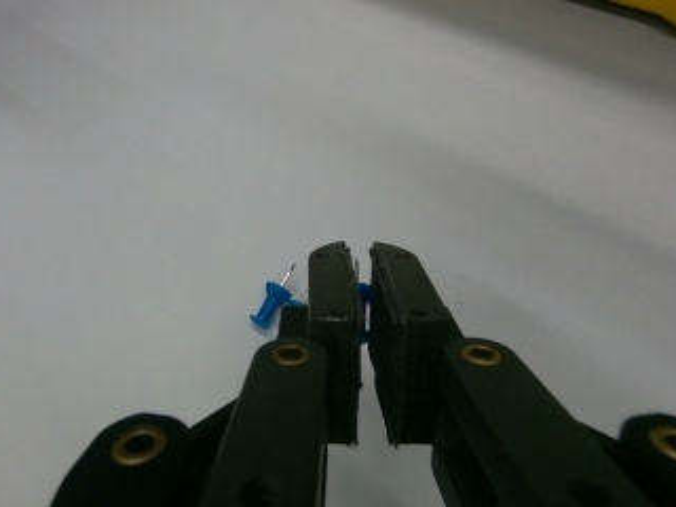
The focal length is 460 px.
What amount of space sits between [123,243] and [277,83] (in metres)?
0.097

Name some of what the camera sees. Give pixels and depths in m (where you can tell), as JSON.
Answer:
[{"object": "white table", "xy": [85, 159], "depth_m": 0.181}, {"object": "blue push pin", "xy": [364, 294]}]

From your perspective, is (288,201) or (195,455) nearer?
(195,455)

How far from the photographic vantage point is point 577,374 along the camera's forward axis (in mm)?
126

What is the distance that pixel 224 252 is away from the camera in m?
0.153

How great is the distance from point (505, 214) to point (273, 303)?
8.3 centimetres

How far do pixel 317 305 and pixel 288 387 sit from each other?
2.1 cm

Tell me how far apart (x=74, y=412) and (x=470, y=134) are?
0.535 feet

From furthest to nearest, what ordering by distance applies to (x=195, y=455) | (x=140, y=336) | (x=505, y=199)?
(x=505, y=199) > (x=140, y=336) > (x=195, y=455)

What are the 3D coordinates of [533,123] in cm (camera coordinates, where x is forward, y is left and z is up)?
(18.0, -7.5, 5.0)

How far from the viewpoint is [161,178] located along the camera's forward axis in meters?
0.173

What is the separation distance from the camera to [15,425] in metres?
0.124

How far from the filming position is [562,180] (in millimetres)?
163

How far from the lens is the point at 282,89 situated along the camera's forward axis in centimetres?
19.8

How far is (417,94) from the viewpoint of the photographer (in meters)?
0.192

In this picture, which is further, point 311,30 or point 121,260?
point 311,30

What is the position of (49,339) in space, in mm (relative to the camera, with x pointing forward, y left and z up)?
(139, 90, -27)

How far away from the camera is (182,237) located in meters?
0.157
